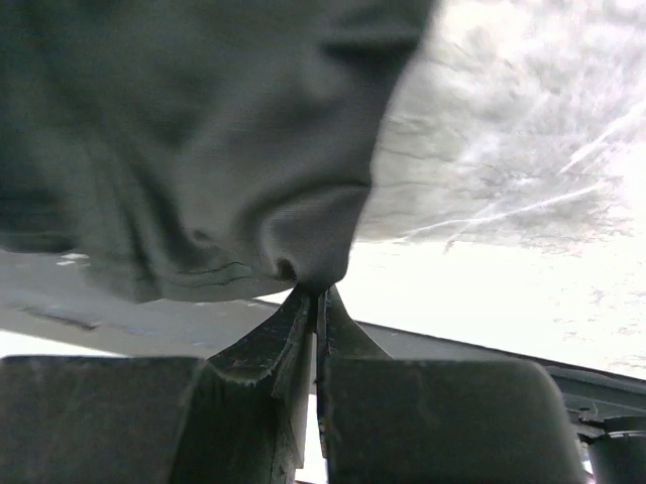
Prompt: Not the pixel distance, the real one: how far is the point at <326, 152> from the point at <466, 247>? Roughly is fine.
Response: 0.07 meters.

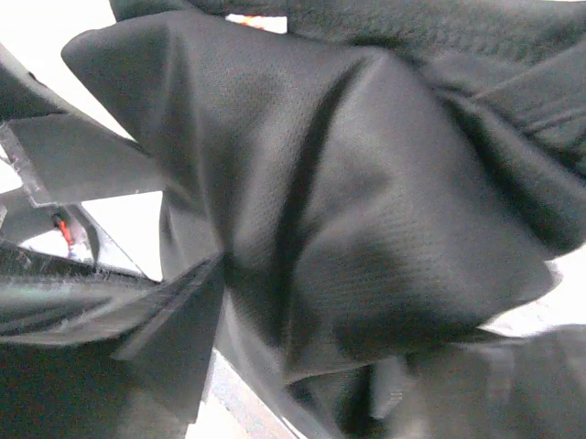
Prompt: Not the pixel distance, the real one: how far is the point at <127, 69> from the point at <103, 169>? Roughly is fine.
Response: 0.06 meters.

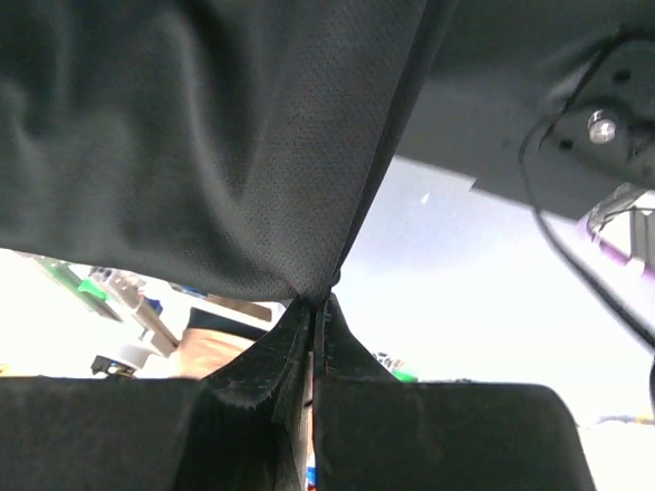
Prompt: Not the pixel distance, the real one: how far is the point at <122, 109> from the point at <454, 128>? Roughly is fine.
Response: 0.16 meters.

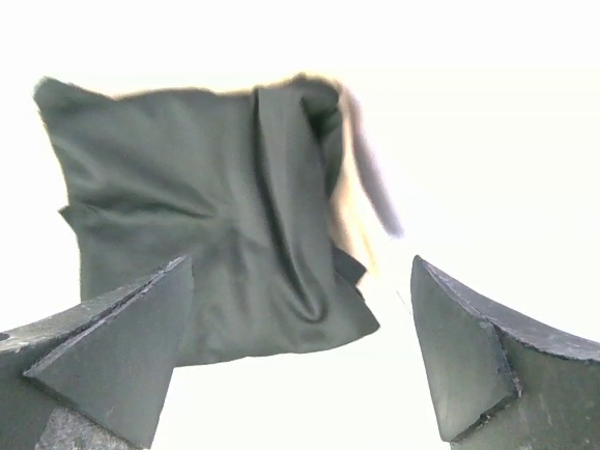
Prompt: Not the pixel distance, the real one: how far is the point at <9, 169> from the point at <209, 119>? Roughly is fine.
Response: 0.16 meters.

